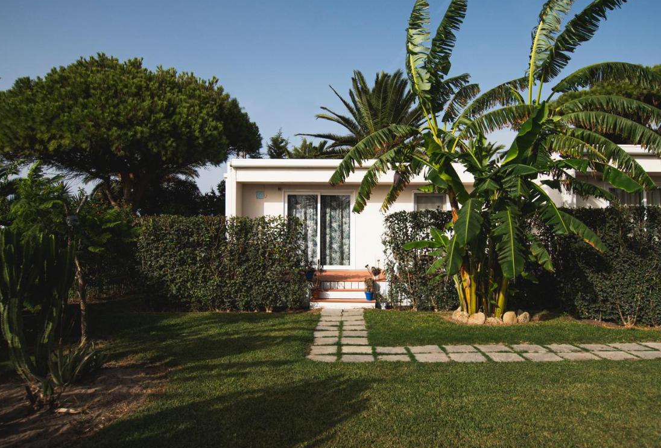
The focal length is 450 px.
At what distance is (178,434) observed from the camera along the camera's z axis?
396cm

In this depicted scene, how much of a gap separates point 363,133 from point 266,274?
14730 millimetres

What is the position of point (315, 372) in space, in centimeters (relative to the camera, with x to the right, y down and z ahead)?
(-18, 182, 565)

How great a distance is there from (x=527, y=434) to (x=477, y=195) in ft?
15.2

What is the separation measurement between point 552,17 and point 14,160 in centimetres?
1867

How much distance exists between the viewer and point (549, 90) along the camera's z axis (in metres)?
8.08

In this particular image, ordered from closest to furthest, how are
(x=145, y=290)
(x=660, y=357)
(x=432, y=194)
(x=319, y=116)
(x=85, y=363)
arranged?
(x=85, y=363) < (x=660, y=357) < (x=145, y=290) < (x=432, y=194) < (x=319, y=116)

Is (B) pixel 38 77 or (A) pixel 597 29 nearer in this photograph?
(A) pixel 597 29

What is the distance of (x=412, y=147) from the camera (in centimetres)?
843

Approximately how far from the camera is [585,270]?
843 cm

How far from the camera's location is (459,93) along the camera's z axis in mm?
9532

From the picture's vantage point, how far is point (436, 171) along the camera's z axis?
25.6 feet

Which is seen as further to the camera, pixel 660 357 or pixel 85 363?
pixel 660 357

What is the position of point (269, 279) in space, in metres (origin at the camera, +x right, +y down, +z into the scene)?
(-1.33, 1.23, 10.15)

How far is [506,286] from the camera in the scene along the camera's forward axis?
8409mm

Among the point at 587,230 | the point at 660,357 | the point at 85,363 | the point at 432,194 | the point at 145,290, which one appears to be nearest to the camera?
the point at 85,363

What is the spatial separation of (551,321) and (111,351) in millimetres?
7609

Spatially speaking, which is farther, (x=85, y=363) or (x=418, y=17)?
(x=418, y=17)

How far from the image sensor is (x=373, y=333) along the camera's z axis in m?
7.82

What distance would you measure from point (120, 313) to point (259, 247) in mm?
3153

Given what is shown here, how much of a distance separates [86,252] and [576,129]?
340 inches

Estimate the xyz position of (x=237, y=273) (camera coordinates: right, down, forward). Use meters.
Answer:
(-2.05, 1.09, 10.16)

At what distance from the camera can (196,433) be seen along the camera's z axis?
397 centimetres
